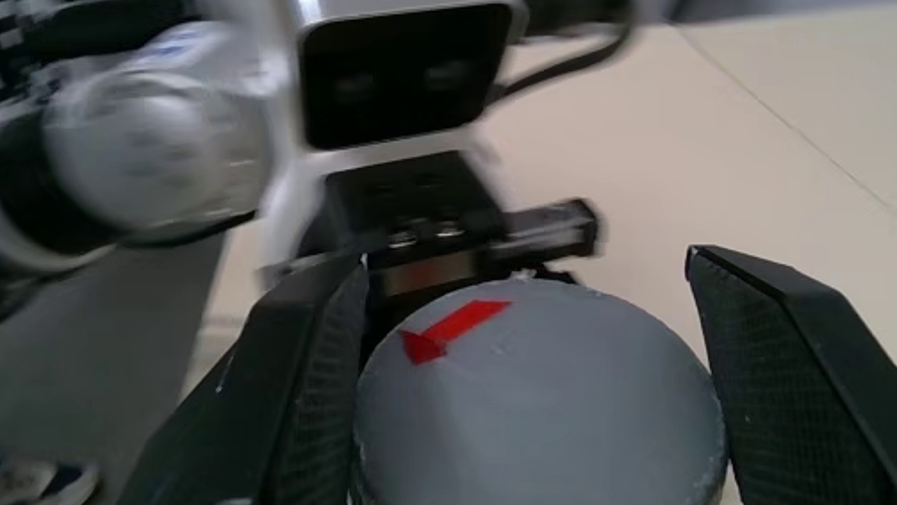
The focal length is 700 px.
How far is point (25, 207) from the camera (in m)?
0.24
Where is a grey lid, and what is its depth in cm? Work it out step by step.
Pixel: (532, 447)
Edge pixels: (361, 449), (724, 449)
Apparent size = 724 − 361 = 363 px
Physical size ≈ 4.4 cm
Distance from the camera = focal length × physical size / apparent size = 700 × 4.4 / 363 = 8.5 cm
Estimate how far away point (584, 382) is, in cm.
9.3
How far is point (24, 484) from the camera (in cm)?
107.1
